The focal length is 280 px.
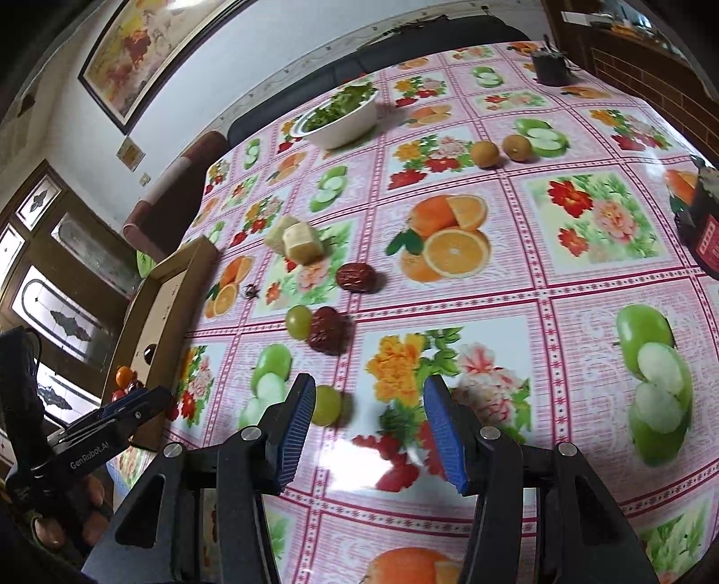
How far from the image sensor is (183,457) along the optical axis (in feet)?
0.194

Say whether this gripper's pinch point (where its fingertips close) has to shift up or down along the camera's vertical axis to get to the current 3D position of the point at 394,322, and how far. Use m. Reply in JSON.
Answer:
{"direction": "up", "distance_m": 0.029}

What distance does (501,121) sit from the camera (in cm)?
23.2

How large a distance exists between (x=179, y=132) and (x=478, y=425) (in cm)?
245.8

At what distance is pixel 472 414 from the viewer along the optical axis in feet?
0.289

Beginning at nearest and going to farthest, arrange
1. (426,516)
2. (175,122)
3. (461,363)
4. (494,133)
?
1. (426,516)
2. (461,363)
3. (494,133)
4. (175,122)

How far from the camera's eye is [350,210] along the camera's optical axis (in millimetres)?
259

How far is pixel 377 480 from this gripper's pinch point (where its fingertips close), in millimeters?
51

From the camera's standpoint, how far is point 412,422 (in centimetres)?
13.2

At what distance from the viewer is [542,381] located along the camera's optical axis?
0.111 meters

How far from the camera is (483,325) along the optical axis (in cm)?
14.3

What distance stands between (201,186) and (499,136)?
1714mm

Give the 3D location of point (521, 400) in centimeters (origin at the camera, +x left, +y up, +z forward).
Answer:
(-7.3, -4.3, 11.2)

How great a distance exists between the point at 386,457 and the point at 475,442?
0.068 m

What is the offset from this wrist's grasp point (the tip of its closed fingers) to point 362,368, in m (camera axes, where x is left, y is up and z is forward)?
(0.004, 0.001, 0.034)

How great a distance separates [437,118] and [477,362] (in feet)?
1.053

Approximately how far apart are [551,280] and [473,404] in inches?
3.34

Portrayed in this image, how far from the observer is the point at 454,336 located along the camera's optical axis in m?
0.148

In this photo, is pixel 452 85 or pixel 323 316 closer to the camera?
pixel 323 316

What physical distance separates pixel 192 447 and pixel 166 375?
103 millimetres

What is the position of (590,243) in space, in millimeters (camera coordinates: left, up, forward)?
(-144, 43, 131)

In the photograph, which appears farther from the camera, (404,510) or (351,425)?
(351,425)

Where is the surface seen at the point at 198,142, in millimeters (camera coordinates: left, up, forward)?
(1138, 1126, 1358)

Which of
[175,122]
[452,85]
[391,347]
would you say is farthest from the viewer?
[175,122]

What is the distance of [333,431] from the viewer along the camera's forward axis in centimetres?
14.8

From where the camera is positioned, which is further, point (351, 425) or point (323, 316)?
point (323, 316)

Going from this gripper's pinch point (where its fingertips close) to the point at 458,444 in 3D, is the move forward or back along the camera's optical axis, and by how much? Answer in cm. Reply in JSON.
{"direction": "back", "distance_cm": 5.7}
